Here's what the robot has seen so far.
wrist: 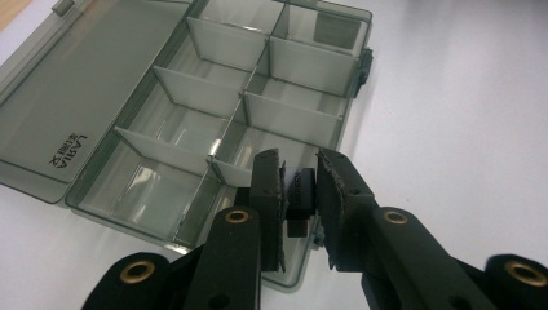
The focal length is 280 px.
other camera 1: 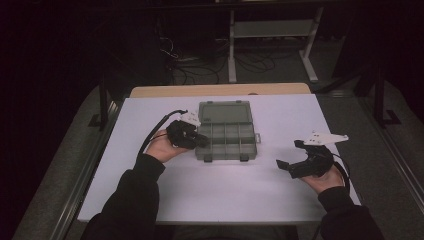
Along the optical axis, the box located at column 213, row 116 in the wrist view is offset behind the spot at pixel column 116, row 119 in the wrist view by 4.7 cm.
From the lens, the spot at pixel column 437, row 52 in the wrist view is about 24.5 cm away.
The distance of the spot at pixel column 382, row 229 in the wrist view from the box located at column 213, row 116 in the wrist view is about 17.2 cm.
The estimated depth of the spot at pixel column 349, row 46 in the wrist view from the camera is 23.0 cm.
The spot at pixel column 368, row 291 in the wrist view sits 7.0 cm from the camera.
